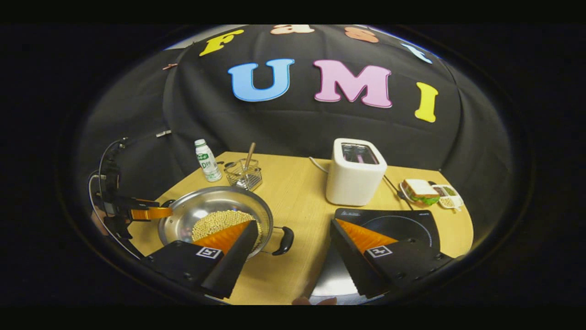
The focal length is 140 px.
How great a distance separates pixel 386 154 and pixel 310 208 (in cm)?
53.8

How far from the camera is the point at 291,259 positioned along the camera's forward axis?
0.741ft

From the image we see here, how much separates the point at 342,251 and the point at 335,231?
0.097 ft

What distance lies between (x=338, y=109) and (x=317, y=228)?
529 mm

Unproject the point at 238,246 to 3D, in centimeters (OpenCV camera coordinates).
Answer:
(-4.3, 6.3, 8.8)

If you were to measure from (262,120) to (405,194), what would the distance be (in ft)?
2.32

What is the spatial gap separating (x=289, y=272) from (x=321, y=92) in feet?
2.22

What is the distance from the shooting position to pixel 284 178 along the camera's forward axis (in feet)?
1.62

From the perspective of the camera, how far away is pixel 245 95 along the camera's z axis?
0.53 metres

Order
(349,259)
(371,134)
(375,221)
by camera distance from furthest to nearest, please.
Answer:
(371,134) > (375,221) > (349,259)

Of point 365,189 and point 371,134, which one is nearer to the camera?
point 365,189

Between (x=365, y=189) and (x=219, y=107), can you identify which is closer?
(x=365, y=189)

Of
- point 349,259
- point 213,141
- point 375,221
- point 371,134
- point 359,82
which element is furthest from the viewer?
point 213,141

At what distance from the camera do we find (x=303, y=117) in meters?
0.57

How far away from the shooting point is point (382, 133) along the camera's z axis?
1.706ft

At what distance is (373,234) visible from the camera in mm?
97

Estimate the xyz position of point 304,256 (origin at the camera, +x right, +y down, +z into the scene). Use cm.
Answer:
(2.2, 18.3, 23.1)

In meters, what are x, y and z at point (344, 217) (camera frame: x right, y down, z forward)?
(0.105, 0.097, 0.263)

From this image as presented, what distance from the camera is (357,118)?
20.09 inches

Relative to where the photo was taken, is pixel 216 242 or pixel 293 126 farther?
pixel 293 126

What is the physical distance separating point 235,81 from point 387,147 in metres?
0.85

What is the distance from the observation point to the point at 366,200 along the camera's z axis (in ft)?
1.02

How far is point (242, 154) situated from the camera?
28.75 inches
